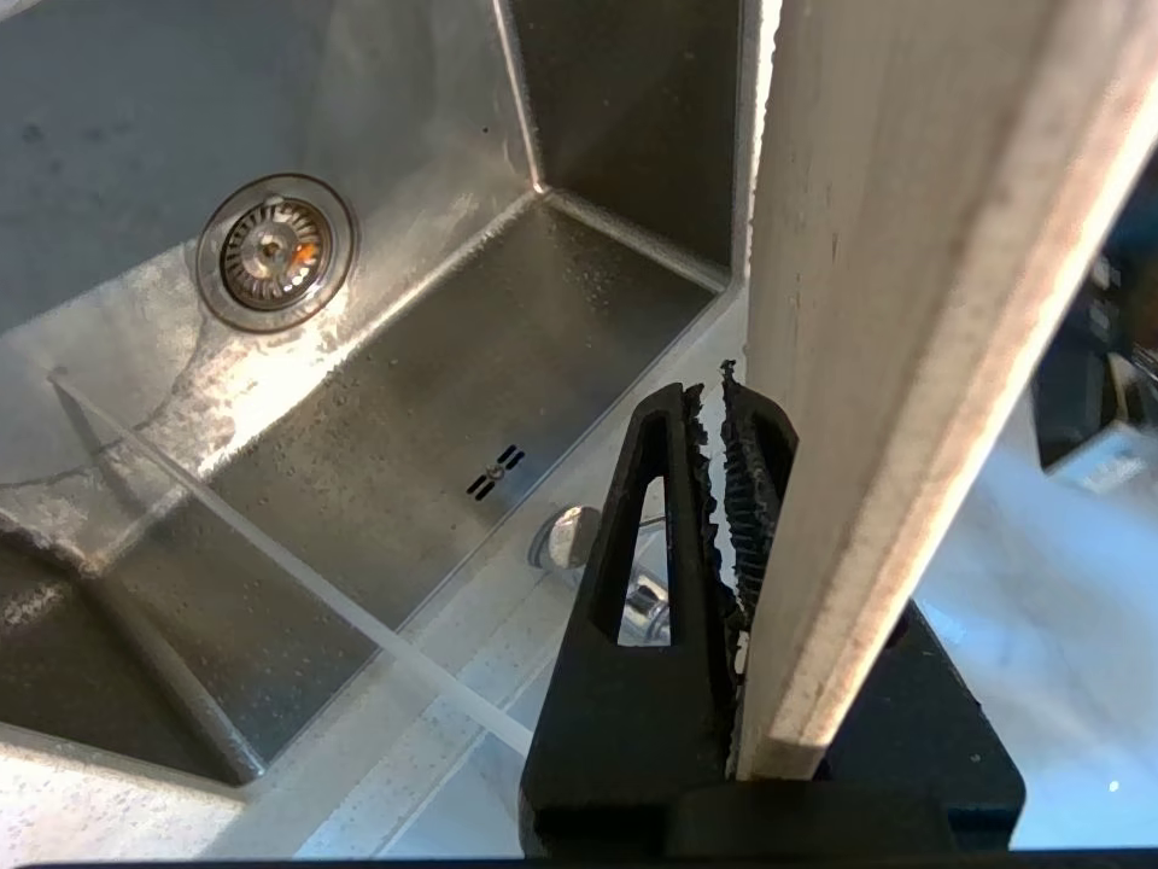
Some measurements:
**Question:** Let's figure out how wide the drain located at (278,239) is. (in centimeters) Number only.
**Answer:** 11.6

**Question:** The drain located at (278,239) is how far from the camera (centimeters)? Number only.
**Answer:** 53.1

